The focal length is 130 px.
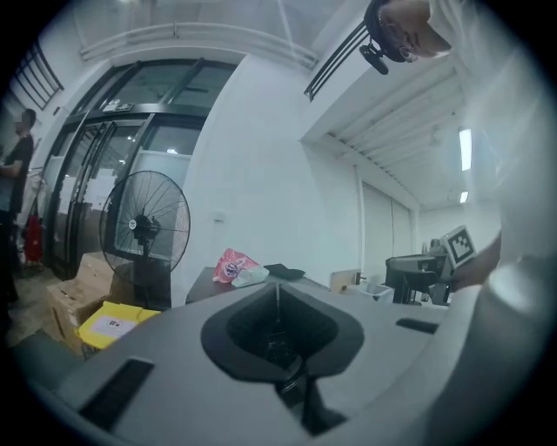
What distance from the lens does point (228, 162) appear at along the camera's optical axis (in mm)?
1201

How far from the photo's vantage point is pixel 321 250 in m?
1.55

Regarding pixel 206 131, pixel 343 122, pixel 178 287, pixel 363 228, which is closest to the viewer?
pixel 178 287

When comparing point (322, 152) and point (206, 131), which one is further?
point (322, 152)

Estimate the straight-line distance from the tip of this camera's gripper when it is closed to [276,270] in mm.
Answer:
771

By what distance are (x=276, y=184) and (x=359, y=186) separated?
159.6cm

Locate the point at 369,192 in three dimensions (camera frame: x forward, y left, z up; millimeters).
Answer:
(2551, -2010, 630)

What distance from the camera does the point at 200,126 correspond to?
141.4 centimetres

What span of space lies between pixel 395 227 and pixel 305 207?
11.177 feet

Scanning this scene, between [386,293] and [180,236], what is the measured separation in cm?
231.1

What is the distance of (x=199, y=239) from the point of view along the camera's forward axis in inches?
40.74

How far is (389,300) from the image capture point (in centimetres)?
124.3

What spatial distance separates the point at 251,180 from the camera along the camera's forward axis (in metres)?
1.28

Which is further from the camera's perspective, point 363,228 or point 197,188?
point 363,228

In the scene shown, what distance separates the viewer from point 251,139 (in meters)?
1.33

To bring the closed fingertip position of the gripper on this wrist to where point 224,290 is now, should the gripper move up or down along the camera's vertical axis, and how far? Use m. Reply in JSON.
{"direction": "down", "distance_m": 0.223}

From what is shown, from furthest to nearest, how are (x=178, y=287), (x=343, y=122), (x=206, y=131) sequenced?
(x=343, y=122) > (x=206, y=131) > (x=178, y=287)

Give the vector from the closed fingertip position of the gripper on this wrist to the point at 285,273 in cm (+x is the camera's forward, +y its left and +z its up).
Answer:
(67.1, -3.3, -27.7)

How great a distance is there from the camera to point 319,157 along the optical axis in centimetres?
173.0

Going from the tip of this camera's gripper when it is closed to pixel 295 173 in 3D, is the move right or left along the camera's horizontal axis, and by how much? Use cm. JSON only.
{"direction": "right", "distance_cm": 18.7}

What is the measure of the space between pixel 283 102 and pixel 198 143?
4.764 ft

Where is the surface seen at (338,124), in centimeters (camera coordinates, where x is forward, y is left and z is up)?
(154.7, -86.6, 141.1)

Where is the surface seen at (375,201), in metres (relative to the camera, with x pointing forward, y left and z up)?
(2.629, -2.238, 0.454)

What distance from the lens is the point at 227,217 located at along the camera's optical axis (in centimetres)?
115.4

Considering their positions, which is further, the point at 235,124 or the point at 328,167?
the point at 328,167

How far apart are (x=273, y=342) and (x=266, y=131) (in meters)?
1.88

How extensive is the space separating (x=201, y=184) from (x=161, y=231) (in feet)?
1.76
